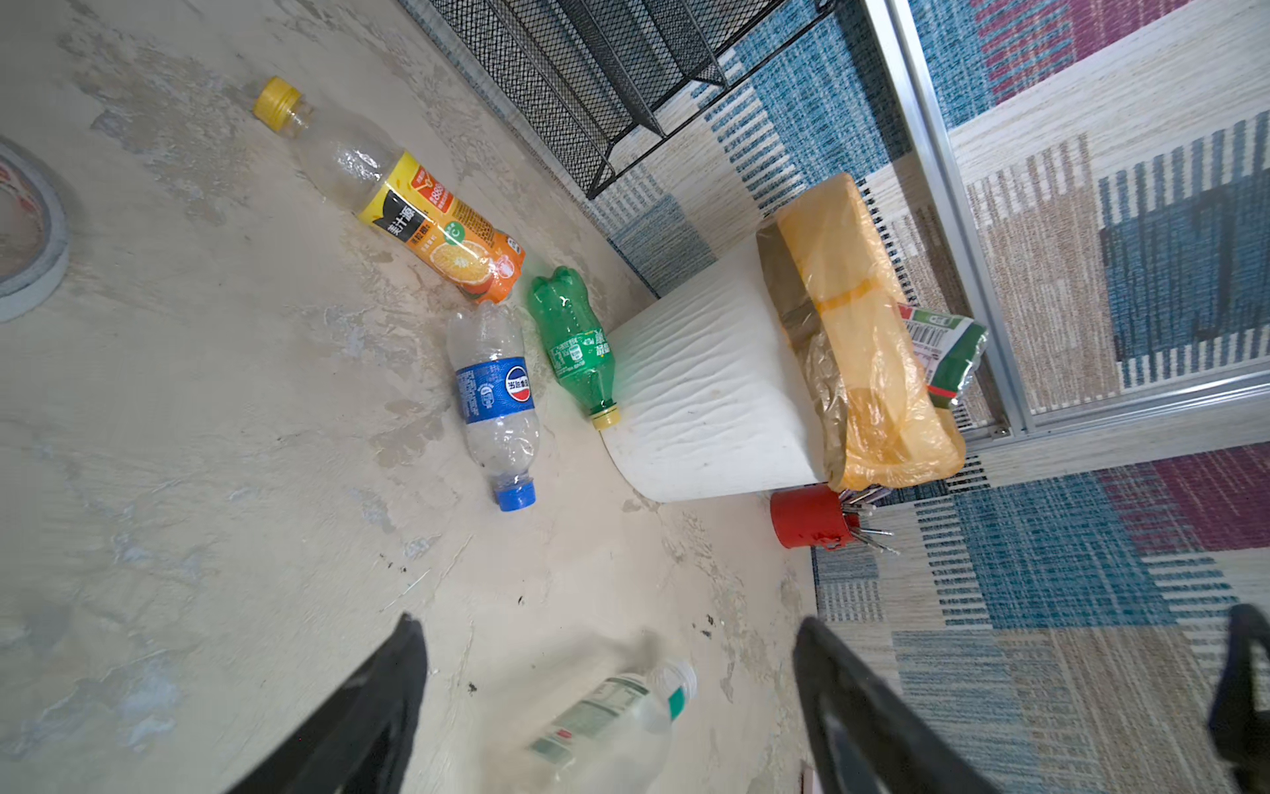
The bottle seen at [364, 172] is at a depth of 32.0cm.
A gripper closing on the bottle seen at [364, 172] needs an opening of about 5.9cm.
